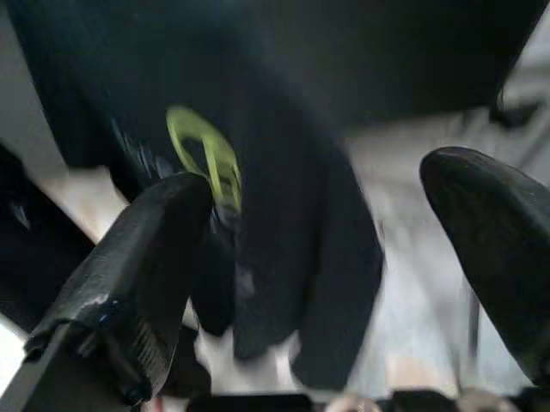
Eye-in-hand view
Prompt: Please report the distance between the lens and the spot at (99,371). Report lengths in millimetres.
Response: 63 millimetres

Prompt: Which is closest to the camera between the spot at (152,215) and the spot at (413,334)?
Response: the spot at (152,215)

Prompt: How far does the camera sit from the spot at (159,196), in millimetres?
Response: 76 millimetres

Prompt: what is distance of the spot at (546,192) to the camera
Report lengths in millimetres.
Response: 69 millimetres

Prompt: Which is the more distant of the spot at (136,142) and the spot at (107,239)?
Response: the spot at (136,142)

